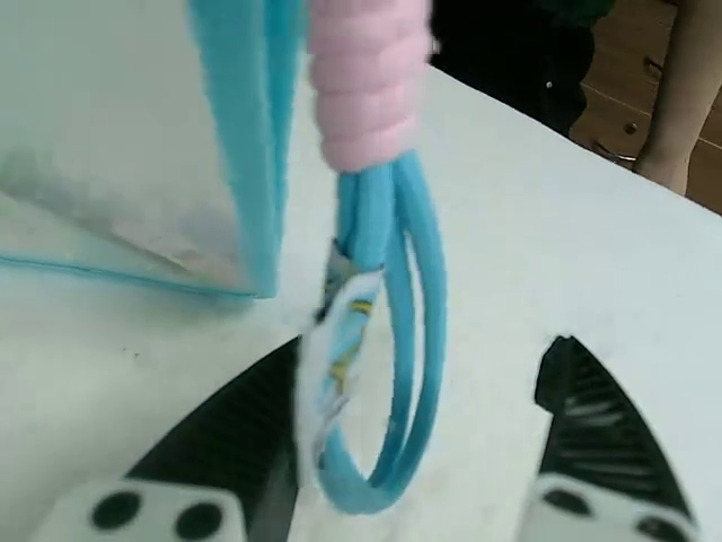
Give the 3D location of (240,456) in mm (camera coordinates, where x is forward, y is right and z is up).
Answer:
(88, -23, -32)

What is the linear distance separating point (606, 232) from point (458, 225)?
0.307 ft

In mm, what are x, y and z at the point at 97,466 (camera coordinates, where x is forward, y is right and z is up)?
(171, -92, -66)

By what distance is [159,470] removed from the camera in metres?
0.082

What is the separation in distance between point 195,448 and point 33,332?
146 mm

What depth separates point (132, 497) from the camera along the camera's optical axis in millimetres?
74

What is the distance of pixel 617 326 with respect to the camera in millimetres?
255

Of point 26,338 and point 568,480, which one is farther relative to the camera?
point 26,338

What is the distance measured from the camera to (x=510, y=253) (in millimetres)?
269

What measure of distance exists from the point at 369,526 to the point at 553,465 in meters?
0.116

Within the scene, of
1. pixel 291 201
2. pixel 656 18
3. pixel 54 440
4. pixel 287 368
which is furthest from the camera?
pixel 656 18

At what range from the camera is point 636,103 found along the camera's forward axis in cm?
110.4

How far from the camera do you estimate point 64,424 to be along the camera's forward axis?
0.178 meters

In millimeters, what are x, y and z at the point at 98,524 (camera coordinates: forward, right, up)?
(69, -37, -34)

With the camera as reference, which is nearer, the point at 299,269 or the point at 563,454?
the point at 563,454

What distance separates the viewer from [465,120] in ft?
1.130

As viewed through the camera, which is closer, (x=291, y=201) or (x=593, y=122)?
(x=291, y=201)

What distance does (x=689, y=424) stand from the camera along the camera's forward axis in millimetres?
228

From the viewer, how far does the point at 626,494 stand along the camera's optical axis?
3.01 inches

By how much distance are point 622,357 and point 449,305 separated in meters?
0.087

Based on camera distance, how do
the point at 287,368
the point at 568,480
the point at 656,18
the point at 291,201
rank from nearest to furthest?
the point at 568,480 → the point at 287,368 → the point at 291,201 → the point at 656,18

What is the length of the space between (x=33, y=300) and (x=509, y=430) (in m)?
0.198

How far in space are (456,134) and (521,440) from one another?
0.201 meters
